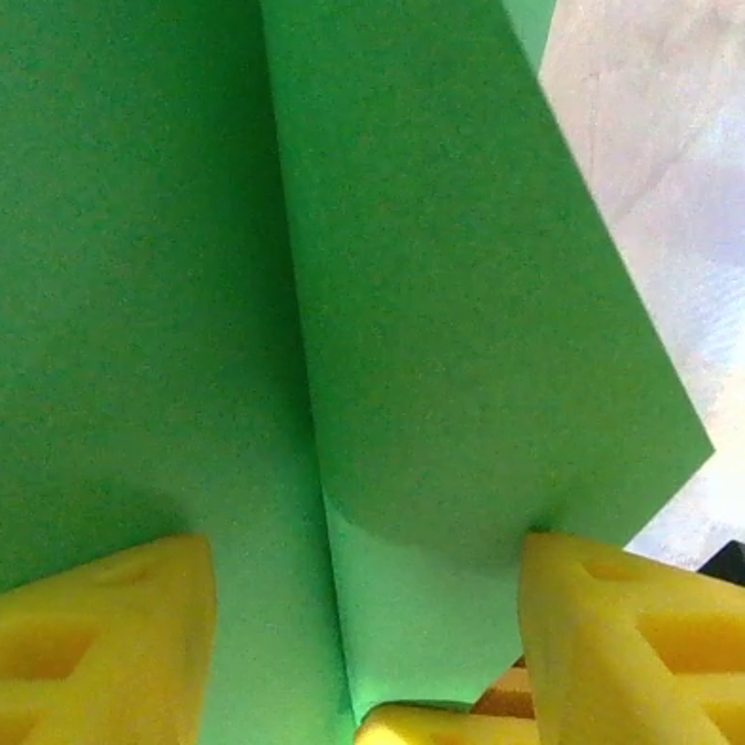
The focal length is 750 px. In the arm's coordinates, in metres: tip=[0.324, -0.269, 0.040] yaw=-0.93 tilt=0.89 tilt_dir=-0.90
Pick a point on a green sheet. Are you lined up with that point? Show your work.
Green sheet: at (97, 385)
Where the gripper would land if lowered straight down: (252, 505)
Gap right in the picture ~ -0.019 m
Gap up in the picture ~ 0.029 m
Picture right, in the arm's axes = (cos(yaw), sin(yaw)) = (cos(-0.93), sin(-0.93)) = (0.598, -0.802)
Picture up, in the arm's axes = (-sin(yaw), cos(yaw)) = (0.802, 0.598)
Move = gap right * picture right + gap up * picture up = -0.019 * (0.598, -0.802) + 0.029 * (0.802, 0.598) = (0.012, 0.033) m
Goal = tip + move = (0.324, -0.269) + (0.012, 0.033) = (0.336, -0.236) m
Distance to move = sqrt(0.012**2 + 0.033**2) = 0.035 m
Lined up (within 0.02 m)? 0.035 >= 0.02, so no
